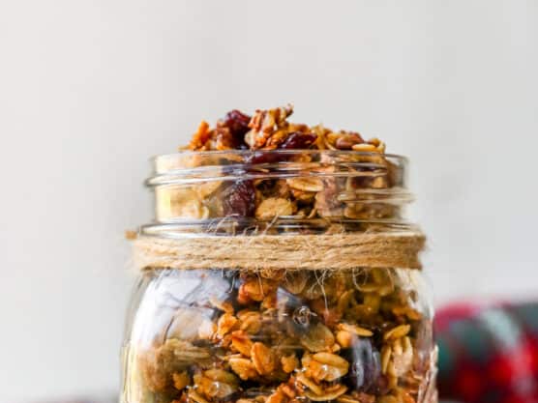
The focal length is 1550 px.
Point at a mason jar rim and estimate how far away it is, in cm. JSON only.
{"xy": [268, 165], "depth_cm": 38.1}
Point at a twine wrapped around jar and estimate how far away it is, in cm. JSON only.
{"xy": [279, 250], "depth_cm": 37.9}
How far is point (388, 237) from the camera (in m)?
0.389
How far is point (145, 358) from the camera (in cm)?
39.3
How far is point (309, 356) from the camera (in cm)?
37.7
